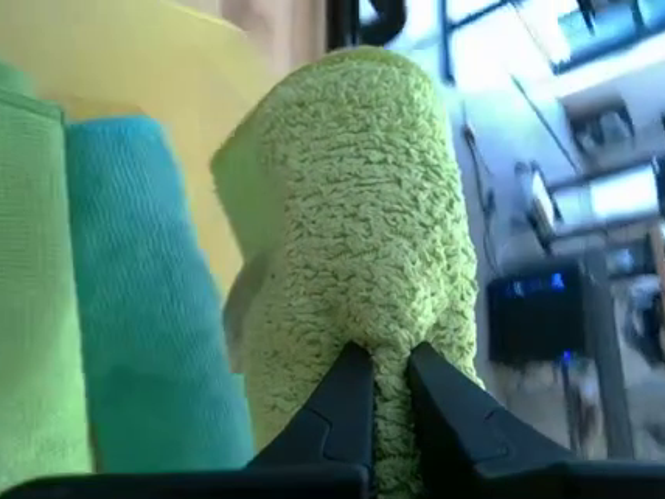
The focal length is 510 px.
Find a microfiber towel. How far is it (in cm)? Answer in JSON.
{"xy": [342, 142], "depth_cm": 11.4}
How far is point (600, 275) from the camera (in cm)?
283.4
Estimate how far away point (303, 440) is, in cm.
6.5
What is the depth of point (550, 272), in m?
2.860
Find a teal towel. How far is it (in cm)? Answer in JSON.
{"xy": [163, 386], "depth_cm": 18.1}
